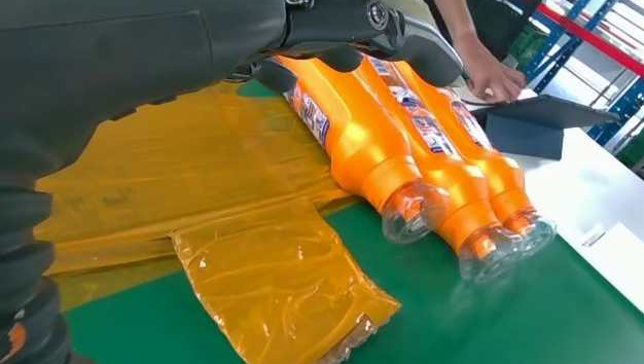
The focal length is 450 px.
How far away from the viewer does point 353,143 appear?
395 millimetres

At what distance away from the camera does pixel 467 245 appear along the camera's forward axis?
1.298ft

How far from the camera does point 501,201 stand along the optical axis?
431 mm

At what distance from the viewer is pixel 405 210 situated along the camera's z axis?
0.366 meters

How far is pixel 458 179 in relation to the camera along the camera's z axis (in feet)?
1.328
